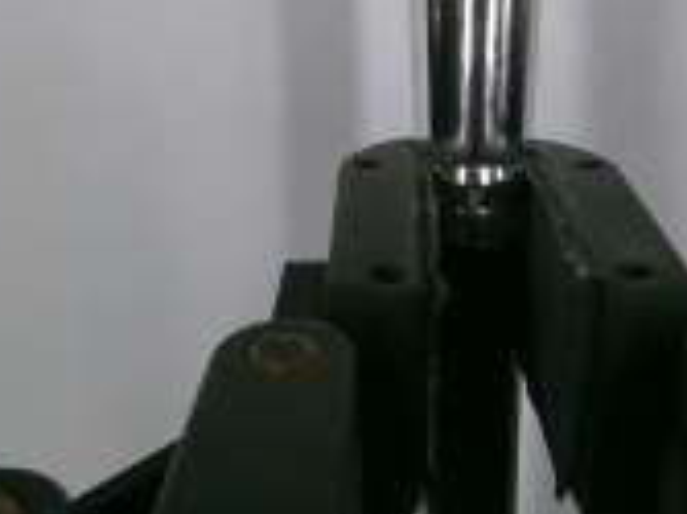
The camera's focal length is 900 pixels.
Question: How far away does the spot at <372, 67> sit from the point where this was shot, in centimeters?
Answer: 15.7cm

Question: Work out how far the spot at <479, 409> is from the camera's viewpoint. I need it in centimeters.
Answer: 9.9cm

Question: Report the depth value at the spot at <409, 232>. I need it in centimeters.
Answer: 8.4cm

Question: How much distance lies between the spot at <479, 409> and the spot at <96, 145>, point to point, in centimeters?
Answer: 9.4cm

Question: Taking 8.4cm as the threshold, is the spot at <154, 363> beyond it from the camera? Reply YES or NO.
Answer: YES

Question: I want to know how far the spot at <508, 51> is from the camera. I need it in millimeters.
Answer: 88mm

